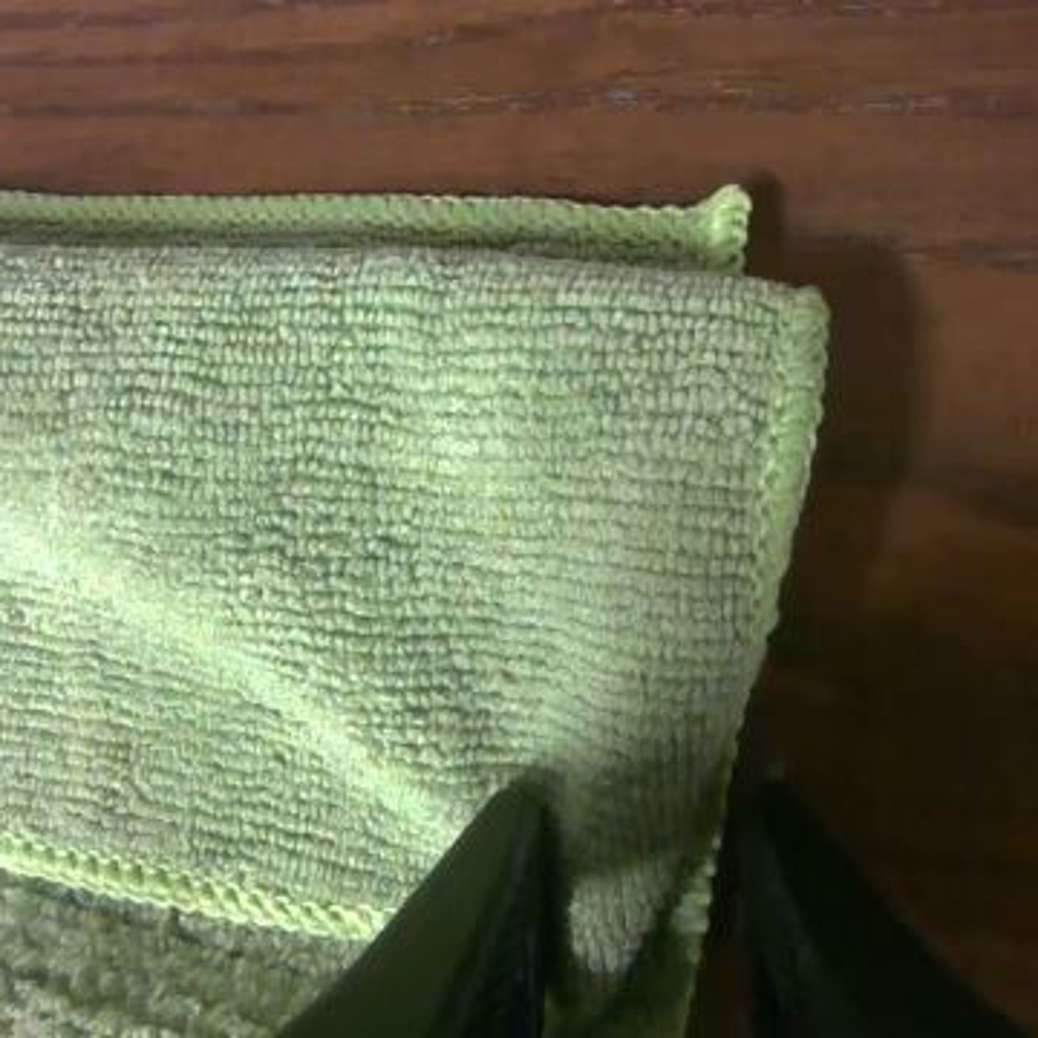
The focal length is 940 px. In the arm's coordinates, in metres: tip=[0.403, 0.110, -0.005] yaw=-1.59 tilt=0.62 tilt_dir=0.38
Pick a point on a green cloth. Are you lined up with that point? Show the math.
Green cloth: at (255, 503)
Going straight down, the gripper lands at: (627, 858)
Offset right in the picture ~ -0.040 m
Offset up in the picture ~ 0.036 m
Picture right, in the arm's axes = (cos(yaw), sin(yaw)) = (cos(-1.59), sin(-1.59)) = (-0.019, -1.000)
Picture up, in the arm's axes = (-sin(yaw), cos(yaw)) = (1.000, -0.019)
Move = offset right * picture right + offset up * picture up = -0.040 * (-0.019, -1.000) + 0.036 * (1.000, -0.019) = (0.037, 0.039) m
Target = tip + move = (0.403, 0.110) + (0.037, 0.039) = (0.440, 0.149) m
Length of the move = sqrt(0.037**2 + 0.039**2) = 0.054 m
Lined up (within 0.02 m)? 0.054 >= 0.02, so no
